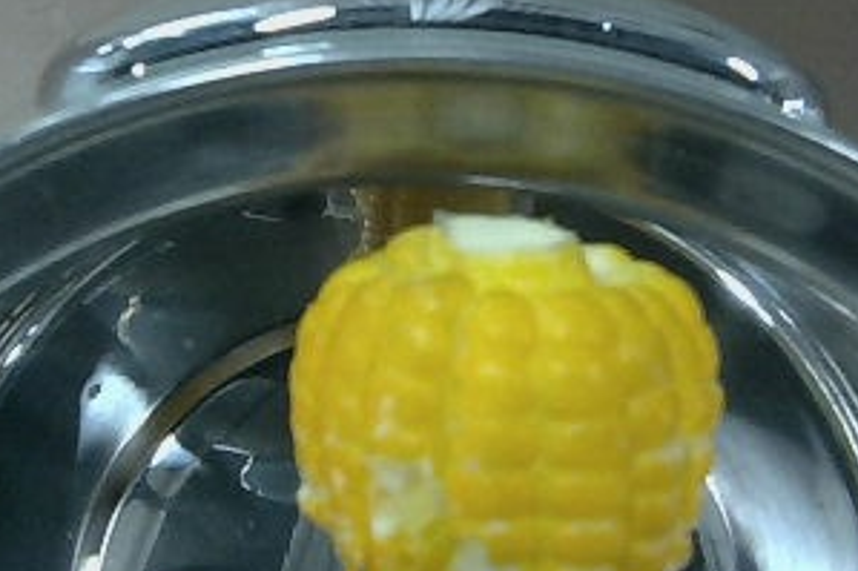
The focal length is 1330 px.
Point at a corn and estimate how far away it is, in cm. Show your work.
Position in the image: (506, 380)
Opposite edges: (301, 490), (685, 562)
Size in the image = √((685 − 301)² + (562 − 490)²) = 391 px
True size ≈ 4.1 cm
Depth = focal length × true size ÷ size in the image = 1330 × 4.1 ÷ 391 = 13.9 cm
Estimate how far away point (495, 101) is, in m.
0.17
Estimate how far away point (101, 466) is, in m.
0.26
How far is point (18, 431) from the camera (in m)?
0.25
